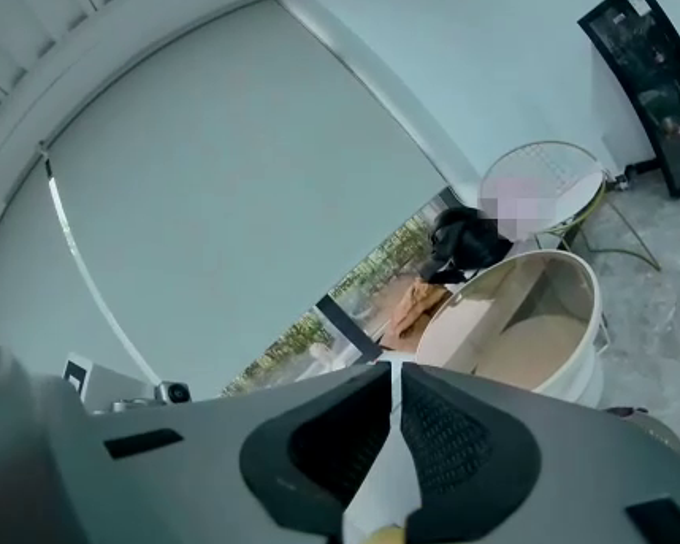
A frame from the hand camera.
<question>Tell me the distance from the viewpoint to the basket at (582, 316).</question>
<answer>21.1 in</answer>
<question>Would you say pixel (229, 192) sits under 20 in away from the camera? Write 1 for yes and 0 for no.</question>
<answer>0</answer>
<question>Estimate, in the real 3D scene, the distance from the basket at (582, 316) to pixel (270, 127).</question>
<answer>61.1 in</answer>
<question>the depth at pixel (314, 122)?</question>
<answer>43.8 in</answer>
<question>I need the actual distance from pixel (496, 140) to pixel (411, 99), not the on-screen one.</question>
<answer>20.8 in</answer>
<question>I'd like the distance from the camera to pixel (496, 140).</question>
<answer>39.2 in</answer>
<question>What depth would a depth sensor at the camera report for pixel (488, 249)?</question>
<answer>36.1 in</answer>
